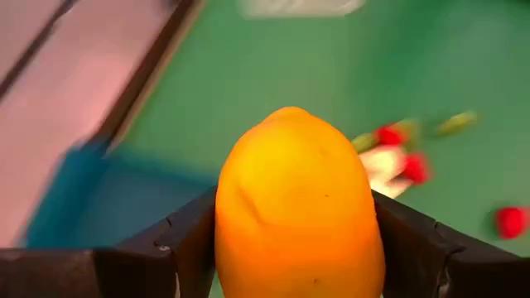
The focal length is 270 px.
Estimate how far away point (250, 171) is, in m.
0.08
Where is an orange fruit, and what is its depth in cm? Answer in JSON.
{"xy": [299, 245], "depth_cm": 7.0}
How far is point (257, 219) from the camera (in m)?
0.07
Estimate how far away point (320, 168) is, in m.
0.08
